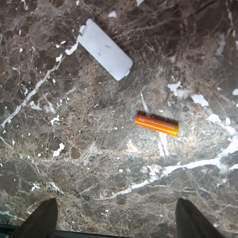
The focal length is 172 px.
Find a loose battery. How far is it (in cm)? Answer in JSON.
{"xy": [156, 125], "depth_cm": 17.1}
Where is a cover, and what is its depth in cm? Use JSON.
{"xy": [105, 49], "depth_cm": 17.2}
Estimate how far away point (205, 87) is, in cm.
15.3
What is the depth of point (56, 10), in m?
0.189
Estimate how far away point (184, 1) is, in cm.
14.2
